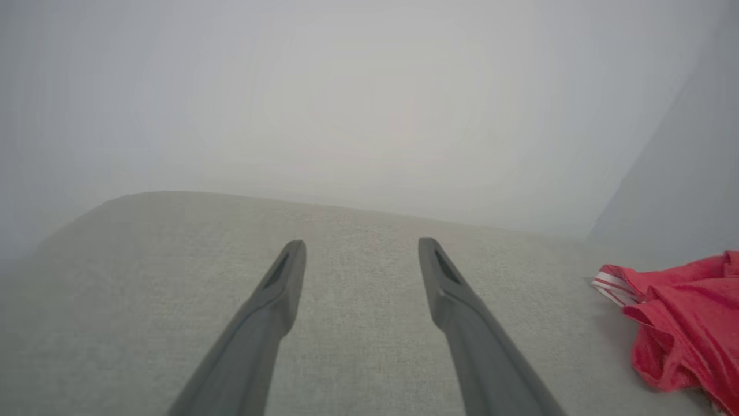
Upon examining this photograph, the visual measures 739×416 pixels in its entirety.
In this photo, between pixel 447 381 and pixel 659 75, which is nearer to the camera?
pixel 447 381

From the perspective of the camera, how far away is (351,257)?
0.292 m

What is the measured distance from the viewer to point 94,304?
216 millimetres

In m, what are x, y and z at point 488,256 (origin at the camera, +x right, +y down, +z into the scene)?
(0.135, 0.064, 0.319)

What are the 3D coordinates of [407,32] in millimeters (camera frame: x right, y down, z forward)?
(61, -262, 439)

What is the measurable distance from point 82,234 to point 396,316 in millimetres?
339

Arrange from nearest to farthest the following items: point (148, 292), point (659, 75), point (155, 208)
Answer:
point (148, 292) → point (155, 208) → point (659, 75)

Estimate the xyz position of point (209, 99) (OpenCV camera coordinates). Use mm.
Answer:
(-265, -169, 470)

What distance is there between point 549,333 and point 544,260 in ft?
0.342

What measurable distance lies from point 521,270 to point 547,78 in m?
0.367

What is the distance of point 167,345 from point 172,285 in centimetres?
6.0

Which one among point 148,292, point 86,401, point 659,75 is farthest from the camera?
point 659,75

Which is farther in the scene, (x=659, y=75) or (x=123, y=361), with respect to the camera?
(x=659, y=75)

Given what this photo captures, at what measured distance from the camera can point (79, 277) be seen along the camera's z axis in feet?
0.779

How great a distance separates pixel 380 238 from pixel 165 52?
445 mm

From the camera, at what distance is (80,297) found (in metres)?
0.219

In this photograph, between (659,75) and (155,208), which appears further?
(659,75)

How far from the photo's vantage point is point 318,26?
1.411 feet

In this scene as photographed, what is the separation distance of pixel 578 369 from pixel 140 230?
43.3 centimetres

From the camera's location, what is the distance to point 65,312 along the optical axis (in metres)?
0.206

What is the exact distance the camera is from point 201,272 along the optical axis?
0.257 meters

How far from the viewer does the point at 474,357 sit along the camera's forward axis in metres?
0.061

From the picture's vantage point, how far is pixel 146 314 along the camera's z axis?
0.214 m
